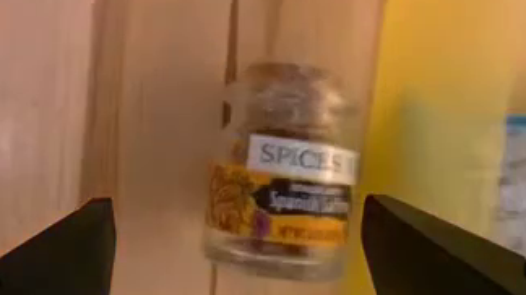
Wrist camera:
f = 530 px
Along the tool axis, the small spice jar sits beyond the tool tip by 29mm.
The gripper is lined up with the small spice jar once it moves 12mm right and 1mm up.
